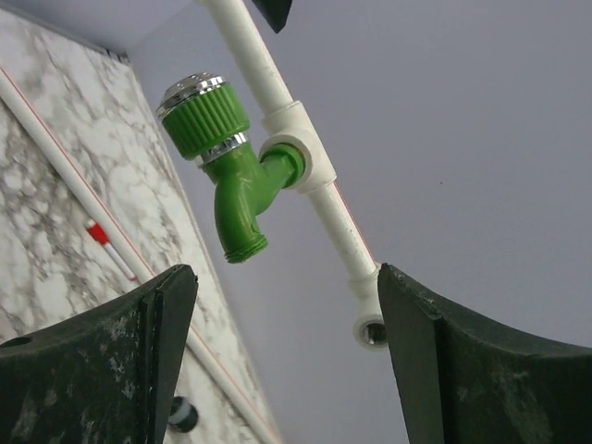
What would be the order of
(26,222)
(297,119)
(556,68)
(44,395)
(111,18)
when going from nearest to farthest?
(44,395)
(297,119)
(26,222)
(556,68)
(111,18)

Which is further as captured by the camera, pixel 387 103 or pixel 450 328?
pixel 387 103

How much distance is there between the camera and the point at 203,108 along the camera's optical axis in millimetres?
157

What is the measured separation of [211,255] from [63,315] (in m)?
0.363

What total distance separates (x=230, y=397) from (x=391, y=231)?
1.402ft

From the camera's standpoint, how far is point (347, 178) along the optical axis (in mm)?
688

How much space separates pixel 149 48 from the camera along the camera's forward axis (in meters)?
0.816

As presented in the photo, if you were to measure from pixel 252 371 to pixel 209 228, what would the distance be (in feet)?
1.049

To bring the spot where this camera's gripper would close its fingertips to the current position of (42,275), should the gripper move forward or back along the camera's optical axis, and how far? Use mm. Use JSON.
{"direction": "forward", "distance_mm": 299}

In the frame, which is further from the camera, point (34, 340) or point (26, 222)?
point (26, 222)

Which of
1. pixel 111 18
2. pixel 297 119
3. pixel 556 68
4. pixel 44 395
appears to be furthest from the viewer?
pixel 111 18

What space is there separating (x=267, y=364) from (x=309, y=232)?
11.90 inches

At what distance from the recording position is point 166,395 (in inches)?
4.54

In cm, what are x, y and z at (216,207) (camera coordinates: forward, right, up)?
(16.3, -3.7, 0.8)

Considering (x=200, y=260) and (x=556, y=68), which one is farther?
(x=200, y=260)

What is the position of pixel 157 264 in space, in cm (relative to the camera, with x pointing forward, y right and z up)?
(64.1, -25.0, -7.0)

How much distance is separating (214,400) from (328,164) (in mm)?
531

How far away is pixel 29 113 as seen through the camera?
498 mm

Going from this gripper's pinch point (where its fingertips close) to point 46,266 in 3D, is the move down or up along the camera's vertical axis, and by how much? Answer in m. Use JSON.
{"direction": "down", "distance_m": 0.034}

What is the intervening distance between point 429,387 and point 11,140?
1.949 feet

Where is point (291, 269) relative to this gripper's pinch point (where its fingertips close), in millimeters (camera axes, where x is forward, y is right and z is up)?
(592, -9, -72)

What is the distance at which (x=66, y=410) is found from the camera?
68mm

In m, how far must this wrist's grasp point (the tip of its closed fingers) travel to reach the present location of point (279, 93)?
0.156

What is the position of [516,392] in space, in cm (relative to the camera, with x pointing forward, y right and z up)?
(5.5, 3.4, -2.6)

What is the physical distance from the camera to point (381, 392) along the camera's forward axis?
2.297 feet

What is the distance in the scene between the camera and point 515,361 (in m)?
0.053

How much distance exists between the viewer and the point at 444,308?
0.094 m
